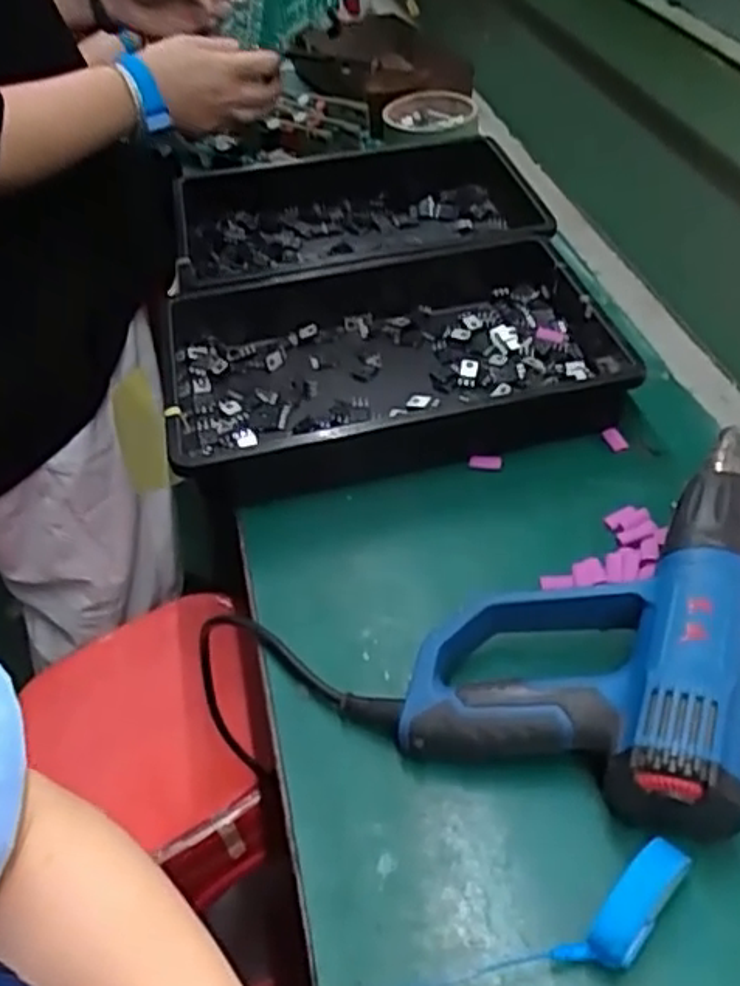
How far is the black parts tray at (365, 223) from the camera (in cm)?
92.1
